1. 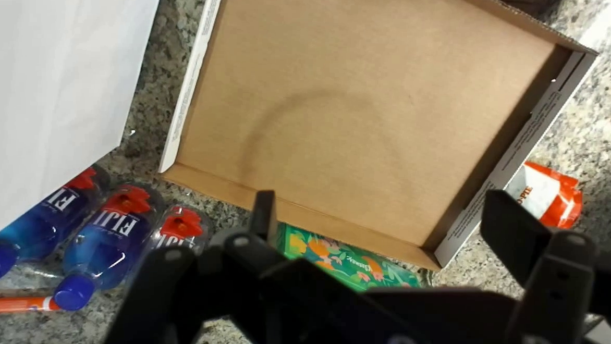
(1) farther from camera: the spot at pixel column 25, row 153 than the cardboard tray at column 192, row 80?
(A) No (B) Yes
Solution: A
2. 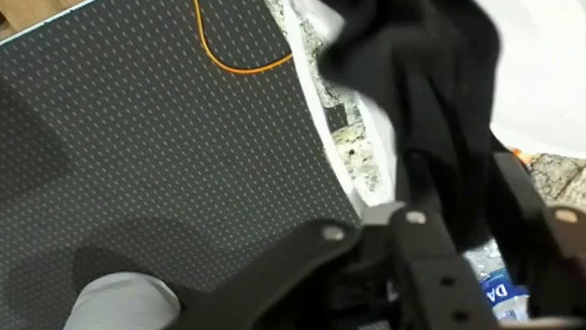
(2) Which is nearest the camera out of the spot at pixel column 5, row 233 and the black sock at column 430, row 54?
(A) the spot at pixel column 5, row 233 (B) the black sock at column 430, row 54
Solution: B
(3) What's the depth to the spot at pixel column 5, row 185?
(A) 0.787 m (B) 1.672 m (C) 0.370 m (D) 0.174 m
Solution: B
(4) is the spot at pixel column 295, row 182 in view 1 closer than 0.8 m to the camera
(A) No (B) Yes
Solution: B
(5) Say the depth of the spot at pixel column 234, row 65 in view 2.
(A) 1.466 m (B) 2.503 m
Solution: A
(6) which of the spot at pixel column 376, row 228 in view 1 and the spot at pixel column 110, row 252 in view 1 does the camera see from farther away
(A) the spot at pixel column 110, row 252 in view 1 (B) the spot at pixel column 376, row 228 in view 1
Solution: B
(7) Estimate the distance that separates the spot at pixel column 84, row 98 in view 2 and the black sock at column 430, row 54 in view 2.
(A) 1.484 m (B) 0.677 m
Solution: A
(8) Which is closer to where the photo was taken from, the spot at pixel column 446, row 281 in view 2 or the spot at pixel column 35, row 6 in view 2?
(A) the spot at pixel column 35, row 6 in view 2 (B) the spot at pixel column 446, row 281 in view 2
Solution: B
